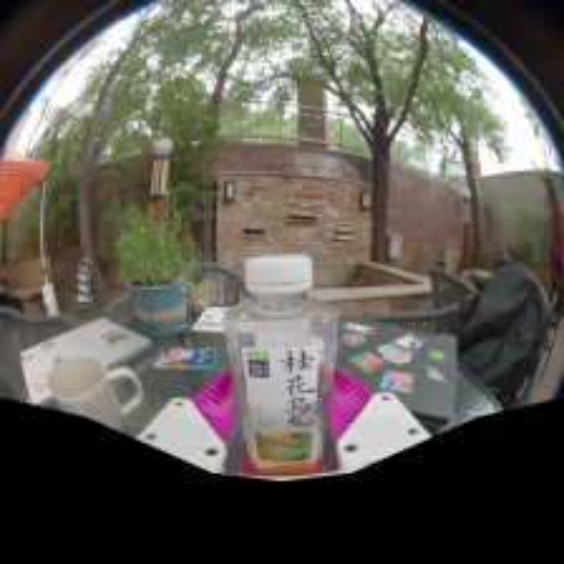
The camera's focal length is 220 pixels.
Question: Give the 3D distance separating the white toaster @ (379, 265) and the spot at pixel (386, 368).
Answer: White toaster not visible

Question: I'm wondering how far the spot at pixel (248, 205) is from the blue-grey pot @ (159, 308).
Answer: About 276.1cm

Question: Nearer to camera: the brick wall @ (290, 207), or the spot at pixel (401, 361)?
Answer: The spot at pixel (401, 361)

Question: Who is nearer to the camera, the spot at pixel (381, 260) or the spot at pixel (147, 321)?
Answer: The spot at pixel (147, 321)

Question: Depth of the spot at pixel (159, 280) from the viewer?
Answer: About 38.8cm

